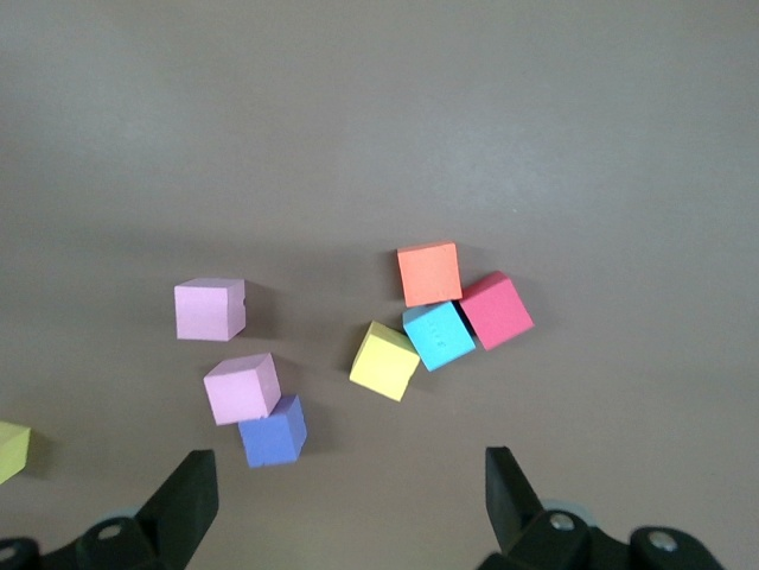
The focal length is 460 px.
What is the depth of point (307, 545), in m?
0.626
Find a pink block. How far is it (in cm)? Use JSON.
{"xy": [243, 392], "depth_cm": 51.8}
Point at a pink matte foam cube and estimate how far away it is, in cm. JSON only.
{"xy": [209, 305], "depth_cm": 50.0}
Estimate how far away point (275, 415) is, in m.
0.523
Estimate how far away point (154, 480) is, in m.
0.616
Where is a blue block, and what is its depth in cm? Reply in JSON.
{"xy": [435, 329], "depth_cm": 49.9}
